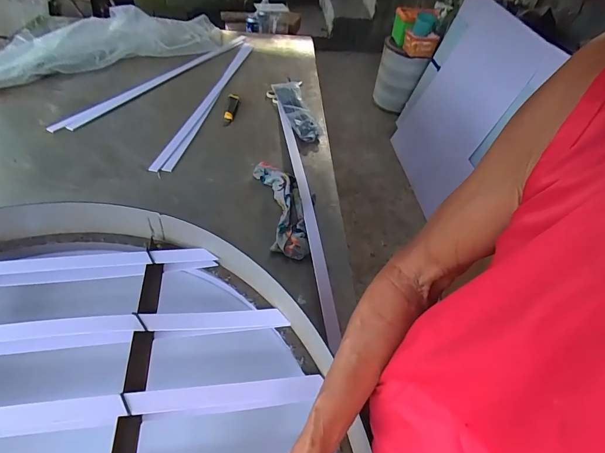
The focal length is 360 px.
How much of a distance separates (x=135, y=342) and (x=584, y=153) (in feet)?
1.842

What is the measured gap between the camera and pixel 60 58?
116.6 centimetres

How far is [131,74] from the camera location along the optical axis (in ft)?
4.460

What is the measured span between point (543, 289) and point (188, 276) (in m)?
0.623

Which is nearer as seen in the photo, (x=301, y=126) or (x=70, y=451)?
(x=70, y=451)

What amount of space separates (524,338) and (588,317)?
0.045m

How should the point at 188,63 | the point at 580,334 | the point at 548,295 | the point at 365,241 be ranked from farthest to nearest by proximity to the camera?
1. the point at 365,241
2. the point at 188,63
3. the point at 548,295
4. the point at 580,334

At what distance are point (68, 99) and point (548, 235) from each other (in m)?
1.397

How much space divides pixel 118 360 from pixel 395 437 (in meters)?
0.466

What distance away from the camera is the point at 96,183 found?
0.871 meters

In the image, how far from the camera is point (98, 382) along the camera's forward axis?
606 mm

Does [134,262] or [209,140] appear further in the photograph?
[209,140]

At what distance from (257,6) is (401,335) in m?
1.966

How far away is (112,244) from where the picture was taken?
0.673m

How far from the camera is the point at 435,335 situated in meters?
0.323

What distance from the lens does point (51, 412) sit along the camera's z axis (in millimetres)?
453

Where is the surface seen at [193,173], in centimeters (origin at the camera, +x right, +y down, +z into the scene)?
(-27.9, -13.5, 91.8)

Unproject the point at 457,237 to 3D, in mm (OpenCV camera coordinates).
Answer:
(144, 10, 341)

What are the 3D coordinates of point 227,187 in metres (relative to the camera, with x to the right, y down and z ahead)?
(-0.190, -0.100, 0.915)

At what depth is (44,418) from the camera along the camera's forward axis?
450 mm

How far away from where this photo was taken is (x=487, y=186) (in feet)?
1.009

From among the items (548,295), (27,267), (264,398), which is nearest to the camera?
(548,295)
